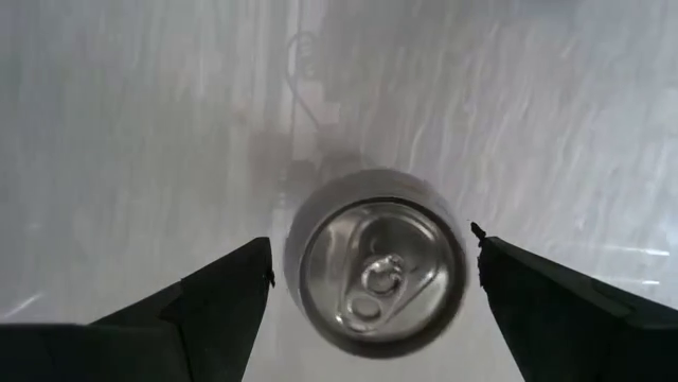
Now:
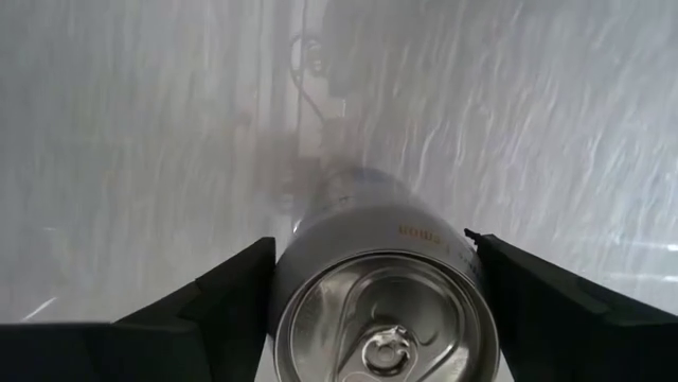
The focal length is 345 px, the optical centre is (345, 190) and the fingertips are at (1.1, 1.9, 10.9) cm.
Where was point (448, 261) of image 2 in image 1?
[428, 205]
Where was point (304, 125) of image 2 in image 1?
[298, 127]
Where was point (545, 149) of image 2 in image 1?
[520, 145]
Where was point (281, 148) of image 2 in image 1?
[276, 146]
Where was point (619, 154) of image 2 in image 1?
[582, 151]
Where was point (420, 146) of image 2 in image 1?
[407, 141]
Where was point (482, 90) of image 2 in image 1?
[466, 90]
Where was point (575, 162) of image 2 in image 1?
[546, 158]
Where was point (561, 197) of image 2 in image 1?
[532, 189]
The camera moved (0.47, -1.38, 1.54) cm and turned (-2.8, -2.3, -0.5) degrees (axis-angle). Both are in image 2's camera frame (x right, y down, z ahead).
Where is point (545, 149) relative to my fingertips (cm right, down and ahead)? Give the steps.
Same point in image 1: (520, 145)
Lens distortion: small
Without the rotation = (520, 145) rotated by (2.8, 2.3, 0.5) degrees = (540, 128)
Disparity in y = 128 - 149 = -21 px
Pixels from centre = 128 - 190 = -62 px
Depth = (focal length × move down - pixels from centre × move ahead) / disparity = (345 × (-1.38) - (-62) × 1.54) / (-21) = (-476.1 - (-95.48)) / (-21) = -380.62 / (-21) = 18.1 cm
Right of the camera = (x - centre x) × depth / focal length = (545 - 345) × 18.1 / 345 = 10.5 cm
Down from the camera = (y - centre y) × depth / focal length = (149 - 190) × 18.1 / 345 = -2.2 cm
From the fingertips = (right, down, depth) - fingertips = (10.5, -2.2, 18.1) - (1.1, 1.9, 10.9) = (9.4, -4.1, 7.2) cm
Between the fingers? no
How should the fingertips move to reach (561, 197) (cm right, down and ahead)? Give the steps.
Same point in image 1: (532, 189)
Lens distortion: small
Without the rotation = (532, 189) rotated by (2.8, 2.3, 0.5) degrees = (551, 174)
Disparity in y = 174 - 197 = -23 px
Pixels from centre = 174 - 190 = -16 px
Depth = (focal length × move down - pixels from centre × move ahead) / disparity = (345 × (-1.38) - (-16) × 1.54) / (-23) = (-476.1 - (-24.64)) / (-23) = -451.46 / (-23) = 19.6 cm
Right of the camera = (x - centre x) × depth / focal length = (561 - 345) × 19.6 / 345 = 12.3 cm
Down from the camera = (y - centre y) × depth / focal length = (197 - 190) × 19.6 / 345 = 0.4 cm
From the fingertips = (right, down, depth) - fingertips = (12.3, 0.4, 19.6) - (1.1, 1.9, 10.9) = (11.2, -1.5, 8.7) cm
Between the fingers? no
